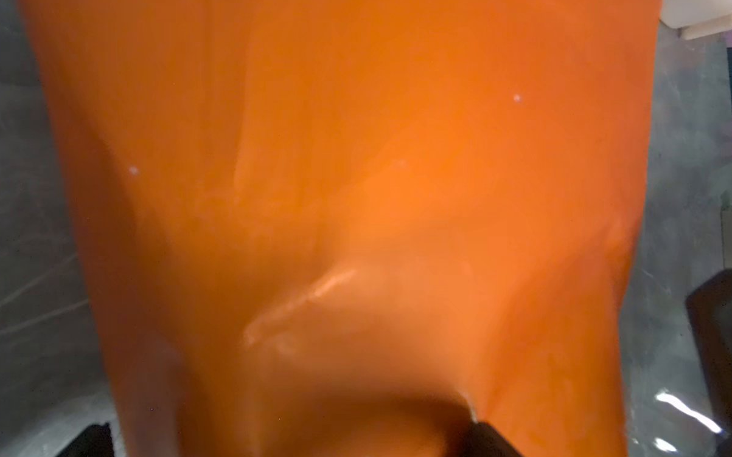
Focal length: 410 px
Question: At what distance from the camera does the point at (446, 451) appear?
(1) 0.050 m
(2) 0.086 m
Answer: (2)

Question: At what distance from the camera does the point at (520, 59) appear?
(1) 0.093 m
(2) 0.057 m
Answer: (1)

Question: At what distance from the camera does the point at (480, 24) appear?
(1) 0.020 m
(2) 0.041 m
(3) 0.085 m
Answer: (3)

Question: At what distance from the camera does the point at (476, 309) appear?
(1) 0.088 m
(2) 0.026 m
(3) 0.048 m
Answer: (1)

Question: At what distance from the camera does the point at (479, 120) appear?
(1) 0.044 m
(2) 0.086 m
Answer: (2)

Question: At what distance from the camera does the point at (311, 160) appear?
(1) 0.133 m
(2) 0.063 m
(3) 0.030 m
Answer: (2)

